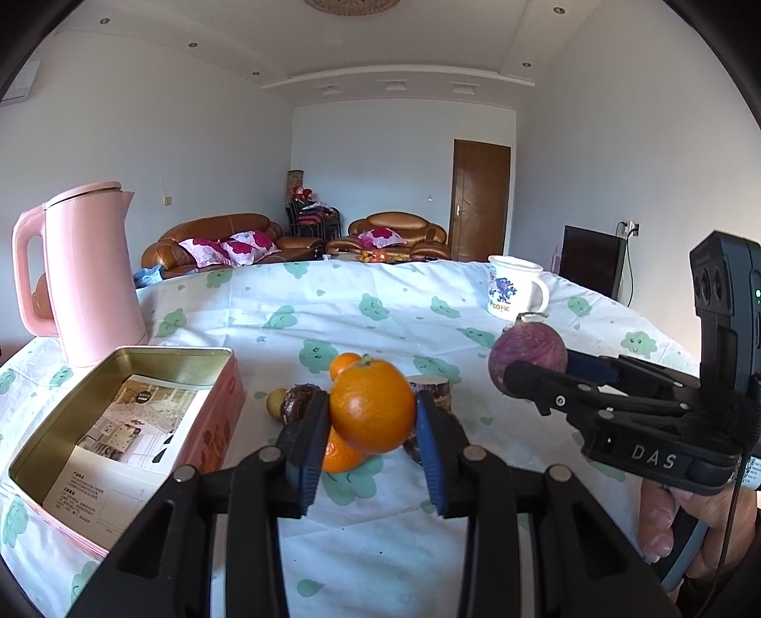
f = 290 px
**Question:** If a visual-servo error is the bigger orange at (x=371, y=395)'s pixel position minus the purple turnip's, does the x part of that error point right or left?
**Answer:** Left

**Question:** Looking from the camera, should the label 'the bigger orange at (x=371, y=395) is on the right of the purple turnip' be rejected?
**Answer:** Yes

